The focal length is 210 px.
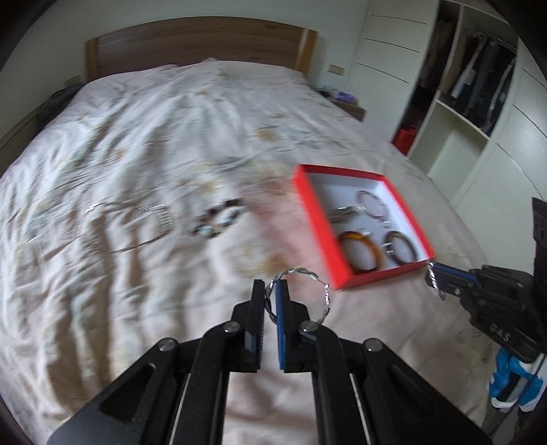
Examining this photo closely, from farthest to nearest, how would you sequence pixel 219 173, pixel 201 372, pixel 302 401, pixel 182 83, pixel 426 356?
pixel 182 83 → pixel 219 173 → pixel 426 356 → pixel 302 401 → pixel 201 372

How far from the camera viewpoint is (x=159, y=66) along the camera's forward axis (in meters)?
1.026

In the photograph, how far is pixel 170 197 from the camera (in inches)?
11.61

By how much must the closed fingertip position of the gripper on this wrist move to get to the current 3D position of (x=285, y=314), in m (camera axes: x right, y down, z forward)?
(0.007, 0.003, -0.043)

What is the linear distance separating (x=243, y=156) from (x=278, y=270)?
25.6 centimetres

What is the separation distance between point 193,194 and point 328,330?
291 mm

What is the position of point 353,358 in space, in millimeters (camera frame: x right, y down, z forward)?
(30, 47, 62)

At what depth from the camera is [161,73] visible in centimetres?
82.7

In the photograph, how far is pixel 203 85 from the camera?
76.4 cm

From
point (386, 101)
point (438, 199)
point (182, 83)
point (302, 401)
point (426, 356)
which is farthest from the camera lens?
point (386, 101)

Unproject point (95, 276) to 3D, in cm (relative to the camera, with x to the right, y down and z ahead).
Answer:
(-21.5, 5.7, 18.6)

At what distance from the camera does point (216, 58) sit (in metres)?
1.149

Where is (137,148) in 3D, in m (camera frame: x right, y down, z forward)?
(-0.269, -0.164, 0.338)

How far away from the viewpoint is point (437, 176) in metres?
1.447

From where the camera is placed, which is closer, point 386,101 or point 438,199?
point 438,199

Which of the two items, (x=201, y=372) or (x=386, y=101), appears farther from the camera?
(x=386, y=101)

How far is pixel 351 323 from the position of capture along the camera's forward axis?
0.727 feet

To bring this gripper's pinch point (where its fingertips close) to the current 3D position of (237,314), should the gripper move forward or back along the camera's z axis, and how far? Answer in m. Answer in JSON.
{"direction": "back", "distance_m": 0.044}

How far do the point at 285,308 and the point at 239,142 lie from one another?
425 mm

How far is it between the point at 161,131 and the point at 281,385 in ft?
1.720

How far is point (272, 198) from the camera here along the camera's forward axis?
33.2cm

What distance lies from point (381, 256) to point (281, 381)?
23.1 cm

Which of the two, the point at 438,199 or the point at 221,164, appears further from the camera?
the point at 438,199

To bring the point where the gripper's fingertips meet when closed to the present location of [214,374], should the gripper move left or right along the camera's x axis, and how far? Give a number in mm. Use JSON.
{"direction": "left", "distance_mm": 17}

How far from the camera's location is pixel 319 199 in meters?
0.342

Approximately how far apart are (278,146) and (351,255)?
298 mm

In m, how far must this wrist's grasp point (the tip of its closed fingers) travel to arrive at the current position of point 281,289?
0.022
